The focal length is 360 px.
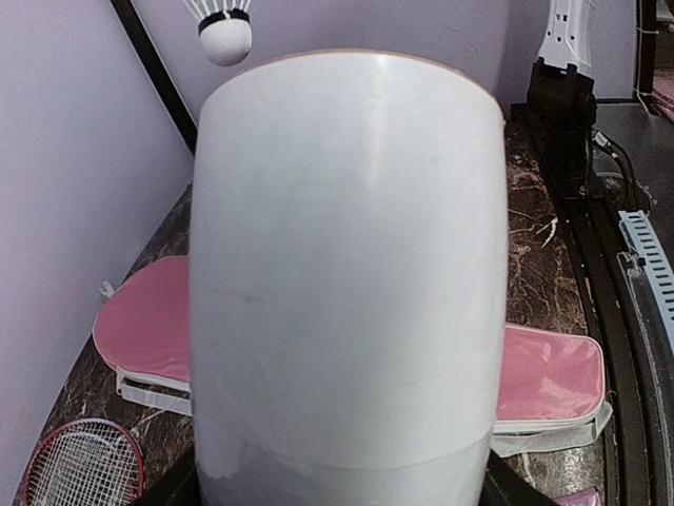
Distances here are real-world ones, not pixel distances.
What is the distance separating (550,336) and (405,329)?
0.311 meters

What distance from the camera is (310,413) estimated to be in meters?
0.042

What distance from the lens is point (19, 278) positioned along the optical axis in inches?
17.06

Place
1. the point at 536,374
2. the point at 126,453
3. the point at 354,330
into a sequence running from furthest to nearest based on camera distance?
the point at 126,453
the point at 536,374
the point at 354,330

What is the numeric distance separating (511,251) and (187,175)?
2.458 ft

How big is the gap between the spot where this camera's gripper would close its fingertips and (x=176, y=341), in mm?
396

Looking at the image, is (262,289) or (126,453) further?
(126,453)

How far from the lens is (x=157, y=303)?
499 millimetres

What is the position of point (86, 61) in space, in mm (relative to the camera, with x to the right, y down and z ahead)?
(-485, -388, 543)

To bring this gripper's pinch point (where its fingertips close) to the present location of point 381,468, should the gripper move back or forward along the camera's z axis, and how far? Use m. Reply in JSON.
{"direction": "back", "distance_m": 0.051}

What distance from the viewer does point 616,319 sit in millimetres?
272

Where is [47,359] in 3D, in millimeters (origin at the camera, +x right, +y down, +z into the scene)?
(-471, 177, 463)

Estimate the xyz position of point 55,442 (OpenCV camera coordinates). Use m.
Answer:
(-0.391, 0.268, 0.366)

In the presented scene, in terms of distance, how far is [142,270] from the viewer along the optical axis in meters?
0.575

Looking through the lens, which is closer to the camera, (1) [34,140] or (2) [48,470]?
(2) [48,470]

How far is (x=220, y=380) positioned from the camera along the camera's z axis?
4.7 cm

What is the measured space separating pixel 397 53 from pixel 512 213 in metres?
0.398

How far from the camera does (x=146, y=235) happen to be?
2.322ft

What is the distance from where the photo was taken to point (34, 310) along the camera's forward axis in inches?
17.84

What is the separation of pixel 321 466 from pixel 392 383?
1.5 centimetres

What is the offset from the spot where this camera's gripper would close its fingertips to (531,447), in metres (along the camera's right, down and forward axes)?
(0.160, 0.100, 0.137)

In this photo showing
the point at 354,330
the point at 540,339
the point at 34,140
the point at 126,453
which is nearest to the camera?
the point at 354,330

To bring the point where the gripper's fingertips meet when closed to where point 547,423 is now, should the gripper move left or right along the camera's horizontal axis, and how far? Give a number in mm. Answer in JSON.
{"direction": "right", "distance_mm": 168}

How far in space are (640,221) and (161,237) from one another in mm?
788

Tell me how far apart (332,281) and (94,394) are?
0.548 meters

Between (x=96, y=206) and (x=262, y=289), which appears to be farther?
(x=96, y=206)

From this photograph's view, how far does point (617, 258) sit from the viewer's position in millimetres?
312
